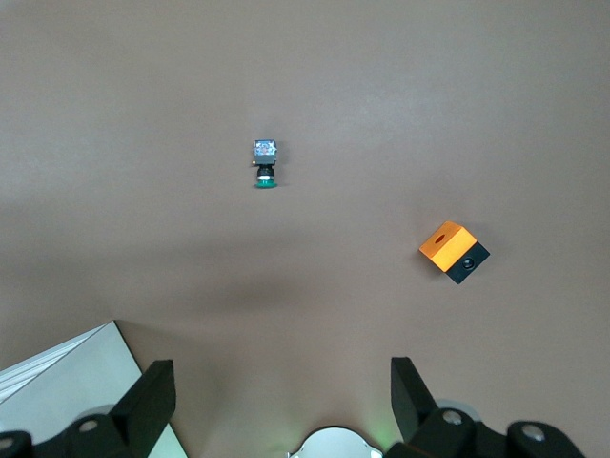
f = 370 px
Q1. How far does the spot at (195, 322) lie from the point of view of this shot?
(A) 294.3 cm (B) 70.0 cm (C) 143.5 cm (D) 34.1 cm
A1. (B) 70.0 cm

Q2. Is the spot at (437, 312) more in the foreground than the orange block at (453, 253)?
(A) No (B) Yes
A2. (A) No

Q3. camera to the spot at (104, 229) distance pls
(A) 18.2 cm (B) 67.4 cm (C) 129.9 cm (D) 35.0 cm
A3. (B) 67.4 cm

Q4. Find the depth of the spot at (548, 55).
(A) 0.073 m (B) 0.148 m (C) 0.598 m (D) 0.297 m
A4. (C) 0.598 m

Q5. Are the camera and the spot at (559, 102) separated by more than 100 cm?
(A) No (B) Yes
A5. (A) No

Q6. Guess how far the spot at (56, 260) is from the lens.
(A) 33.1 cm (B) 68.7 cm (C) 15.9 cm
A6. (B) 68.7 cm

